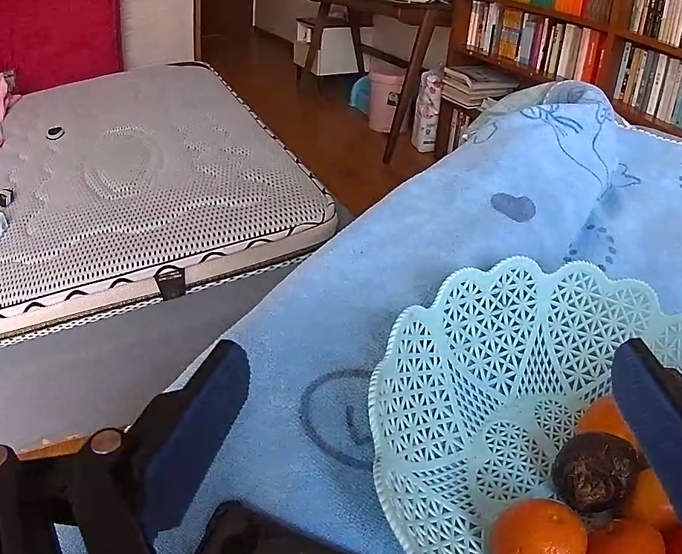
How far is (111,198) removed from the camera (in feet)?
3.496

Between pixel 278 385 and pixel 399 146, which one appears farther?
pixel 399 146

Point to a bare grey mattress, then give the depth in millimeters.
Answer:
[134,190], 1096 millimeters

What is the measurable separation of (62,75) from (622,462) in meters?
3.314

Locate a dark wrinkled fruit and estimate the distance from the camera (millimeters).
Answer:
[595,470], 164 millimeters

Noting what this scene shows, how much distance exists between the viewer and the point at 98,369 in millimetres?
911

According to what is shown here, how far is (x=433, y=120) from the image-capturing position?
79.61 inches

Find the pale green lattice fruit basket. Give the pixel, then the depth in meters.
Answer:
(506,317), 0.240 meters

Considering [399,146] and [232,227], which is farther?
[399,146]

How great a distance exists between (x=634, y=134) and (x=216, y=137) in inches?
47.71

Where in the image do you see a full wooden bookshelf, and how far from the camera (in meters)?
(654, 42), 1.037 meters

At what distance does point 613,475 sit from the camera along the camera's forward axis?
0.160 meters

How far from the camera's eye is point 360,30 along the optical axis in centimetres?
279.8

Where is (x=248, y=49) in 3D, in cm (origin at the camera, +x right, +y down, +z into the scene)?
(-95.2, -208.5, 387.9)

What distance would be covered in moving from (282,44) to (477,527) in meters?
4.579

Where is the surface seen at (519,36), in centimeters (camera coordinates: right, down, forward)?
(69.3, -96.1, 154.8)

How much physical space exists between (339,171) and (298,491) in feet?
6.426

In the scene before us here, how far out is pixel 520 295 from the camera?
240 mm

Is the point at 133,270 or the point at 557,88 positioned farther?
the point at 133,270

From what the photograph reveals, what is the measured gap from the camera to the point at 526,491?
19.1 cm

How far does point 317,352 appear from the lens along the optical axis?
213 millimetres
